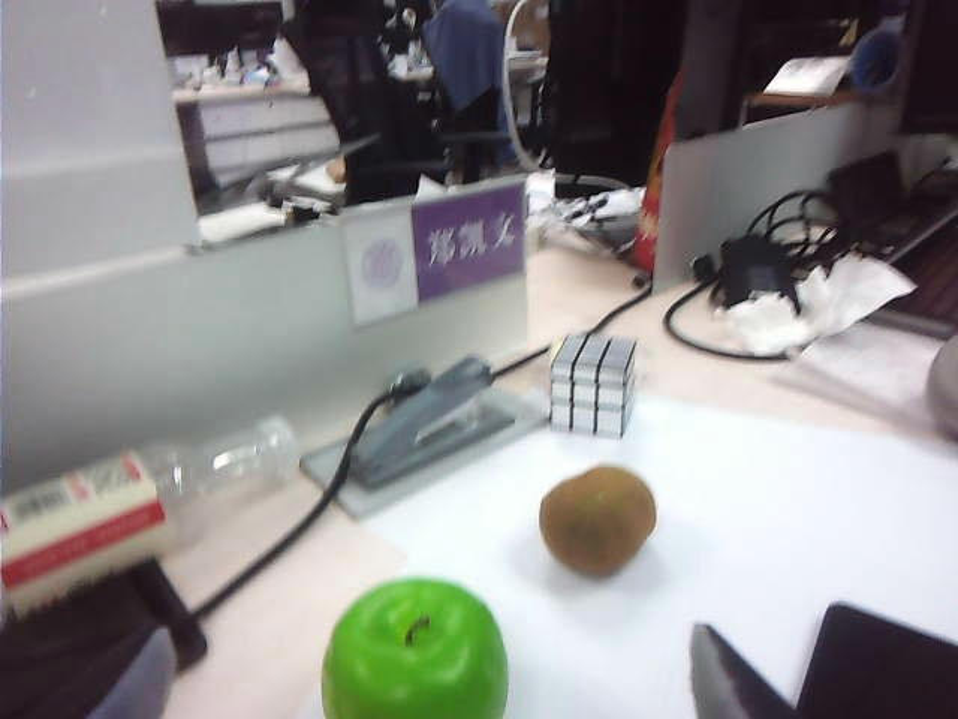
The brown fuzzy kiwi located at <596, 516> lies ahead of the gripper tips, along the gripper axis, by 22.1 centimeters.
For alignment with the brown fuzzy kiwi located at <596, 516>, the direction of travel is right.
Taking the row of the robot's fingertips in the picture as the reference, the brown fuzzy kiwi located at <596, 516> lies above it.
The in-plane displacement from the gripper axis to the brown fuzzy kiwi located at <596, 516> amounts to 6.5 centimeters right and 17.6 centimeters down.
